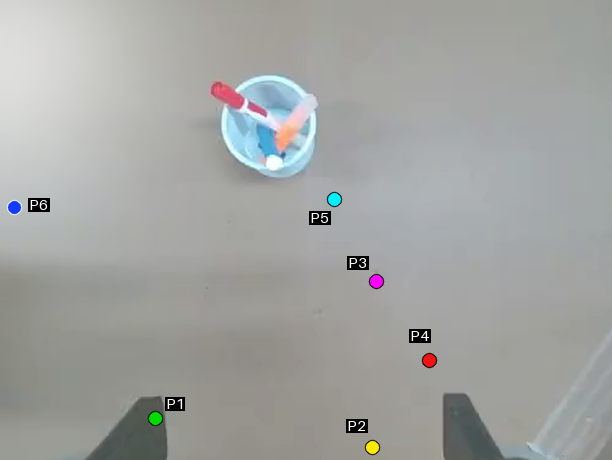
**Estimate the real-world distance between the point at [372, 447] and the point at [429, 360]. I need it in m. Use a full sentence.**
The Euclidean distance from the point at [372, 447] to the point at [429, 360] measures 0.121m.

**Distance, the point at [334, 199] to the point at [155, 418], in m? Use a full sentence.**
distance from the point at [334, 199] to the point at [155, 418] is roughly 0.423m

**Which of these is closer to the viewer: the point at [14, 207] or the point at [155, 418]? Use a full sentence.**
Between the point at [14, 207] and the point at [155, 418], the one closer to the camera is the point at [155, 418].

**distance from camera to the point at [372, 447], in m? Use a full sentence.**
The distance from the camera to the point at [372, 447] comes out to 0.540m.

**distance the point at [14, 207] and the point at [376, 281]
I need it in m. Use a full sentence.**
A string stretched from the point at [14, 207] to the point at [376, 281] would measure 0.434m.

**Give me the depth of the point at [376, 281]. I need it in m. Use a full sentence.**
The distance between the lens and the point at [376, 281] is 0.540m.

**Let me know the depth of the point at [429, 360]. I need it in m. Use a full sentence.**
The z-distance from the camera to the point at [429, 360] is 0.535m.

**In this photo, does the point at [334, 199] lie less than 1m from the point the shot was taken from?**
yes

